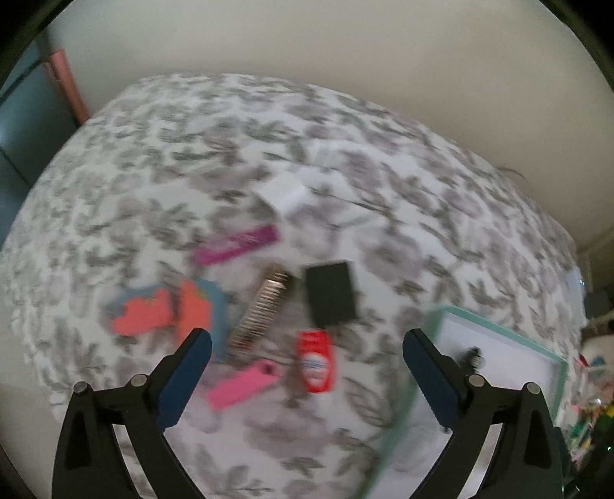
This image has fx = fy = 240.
Prompt: Straight-line distance, the pink watch at [243, 385] to the patterned gold bar at [262, 311] in cm?
Response: 6.7 cm

Prompt: Straight-line distance, the white plug at [286, 192] to the black charger at [332, 298] in cm?
Response: 11.3 cm

Prompt: Straight-line distance, the purple stick at [235, 245] to the red tube at [315, 362] in cm?
Response: 12.9 cm

Prompt: Straight-line distance, pixel [490, 159] to pixel [456, 97] in cm?
Response: 14.6 cm

Prompt: Straight-line distance, pixel [272, 392] to pixel [467, 387] in cm?
Response: 16.3 cm

Prompt: Straight-line distance, pixel [398, 444] to pixel [413, 282] in cm?
Response: 16.5 cm

Prompt: In terms of distance to the camera, which is greater: the white plug at [286, 192] or the patterned gold bar at [262, 311]?
Response: the white plug

